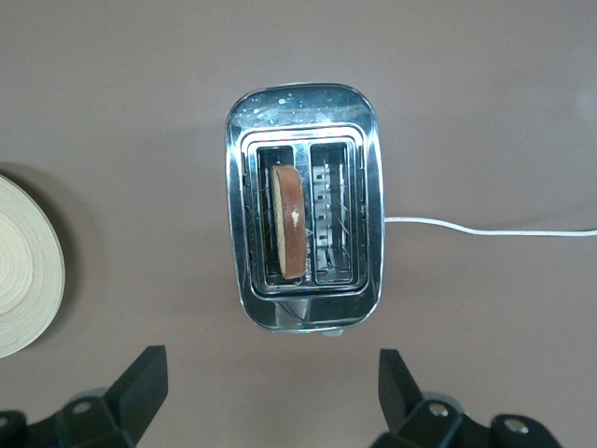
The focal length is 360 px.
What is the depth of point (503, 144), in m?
0.523
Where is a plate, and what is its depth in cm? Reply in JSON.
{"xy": [28, 266], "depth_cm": 54.3}
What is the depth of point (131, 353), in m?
0.577
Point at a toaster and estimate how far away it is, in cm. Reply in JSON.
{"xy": [303, 234], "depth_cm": 30.9}
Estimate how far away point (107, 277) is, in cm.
55.8
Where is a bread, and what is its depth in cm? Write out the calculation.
Location: (287, 223)
Endpoints: (284, 164), (296, 278)
Size in the image = √((296 - 284)² + (278 - 164)²) = 115 px
True size ≈ 10.2 cm
Depth = focal length · true size / size in the image = 360 · 10.2 / 115 = 31.9 cm
